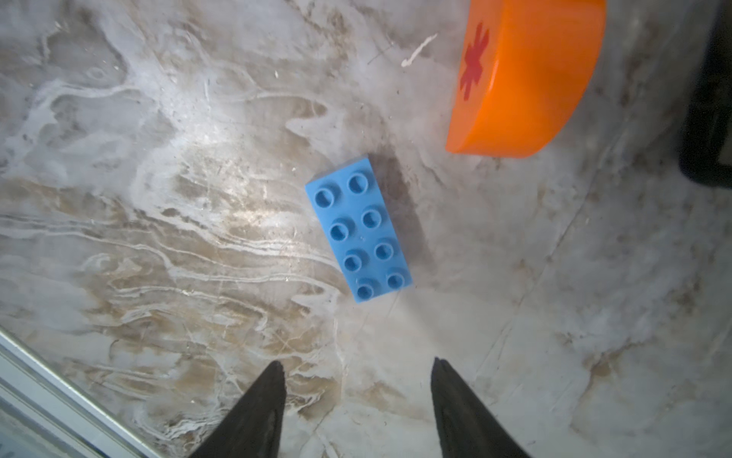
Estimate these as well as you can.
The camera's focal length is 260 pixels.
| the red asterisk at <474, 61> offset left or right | 0.043 m to the right |
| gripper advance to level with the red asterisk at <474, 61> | 0.053 m |
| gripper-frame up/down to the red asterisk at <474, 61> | 0.097 m up |
